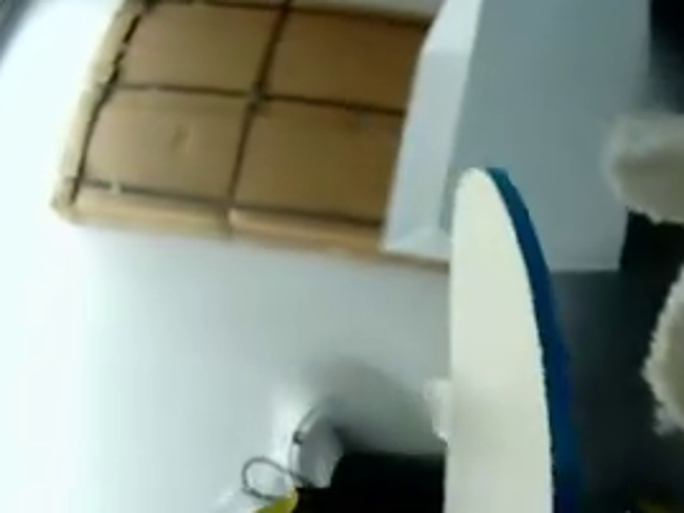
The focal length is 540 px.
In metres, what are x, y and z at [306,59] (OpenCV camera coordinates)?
(-0.132, -0.610, 1.607)

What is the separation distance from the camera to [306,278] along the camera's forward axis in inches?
62.62

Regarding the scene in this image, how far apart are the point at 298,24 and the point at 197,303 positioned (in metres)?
0.920

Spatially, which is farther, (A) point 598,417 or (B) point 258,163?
(B) point 258,163

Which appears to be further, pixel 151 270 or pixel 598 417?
pixel 151 270

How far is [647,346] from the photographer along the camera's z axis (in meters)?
0.303

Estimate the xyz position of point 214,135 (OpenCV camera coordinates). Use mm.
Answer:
(-388, -360, 1562)

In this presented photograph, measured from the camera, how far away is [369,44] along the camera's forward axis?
1.614m

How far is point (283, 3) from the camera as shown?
5.435 ft

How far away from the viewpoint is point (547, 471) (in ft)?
0.276

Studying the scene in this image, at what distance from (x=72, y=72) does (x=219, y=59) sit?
2.038 feet

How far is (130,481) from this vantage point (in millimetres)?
1467

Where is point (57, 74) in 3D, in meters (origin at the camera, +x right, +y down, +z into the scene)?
(-1.086, -0.682, 1.727)

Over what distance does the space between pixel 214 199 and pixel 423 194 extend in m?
0.995

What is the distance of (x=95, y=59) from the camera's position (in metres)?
1.620

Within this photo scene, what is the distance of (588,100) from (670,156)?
28.8 centimetres

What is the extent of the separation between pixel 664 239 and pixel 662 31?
0.572 ft

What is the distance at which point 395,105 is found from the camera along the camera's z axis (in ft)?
5.141

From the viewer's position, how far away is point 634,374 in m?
0.311
